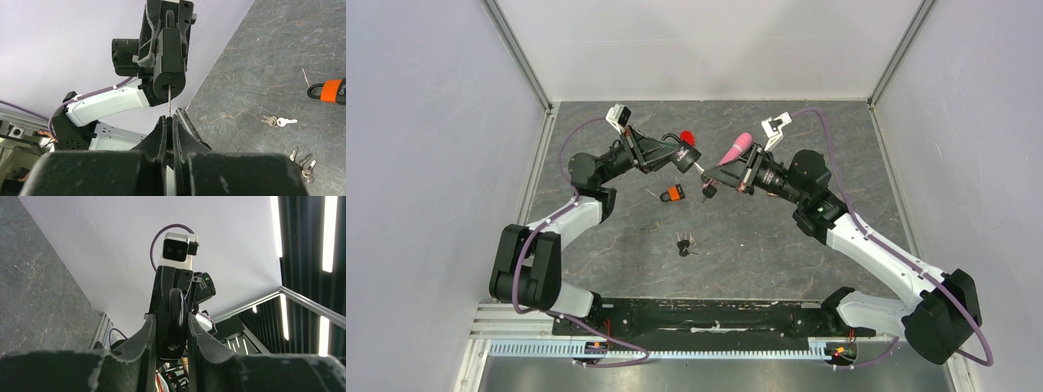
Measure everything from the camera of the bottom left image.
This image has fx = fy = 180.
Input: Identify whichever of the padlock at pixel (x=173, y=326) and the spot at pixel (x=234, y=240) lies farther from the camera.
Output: the spot at pixel (x=234, y=240)
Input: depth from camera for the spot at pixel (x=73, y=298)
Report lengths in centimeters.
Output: Around 65.2 centimeters.
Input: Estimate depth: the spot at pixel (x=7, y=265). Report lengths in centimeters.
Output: The camera is 43.0 centimeters from the spot at pixel (x=7, y=265).
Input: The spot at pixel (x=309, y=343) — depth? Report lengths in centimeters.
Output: Approximately 287.2 centimeters.
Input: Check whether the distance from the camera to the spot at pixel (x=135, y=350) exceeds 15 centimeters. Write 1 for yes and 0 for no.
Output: 0
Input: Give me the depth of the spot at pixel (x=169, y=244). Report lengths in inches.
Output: Somewhere near 11.8 inches.
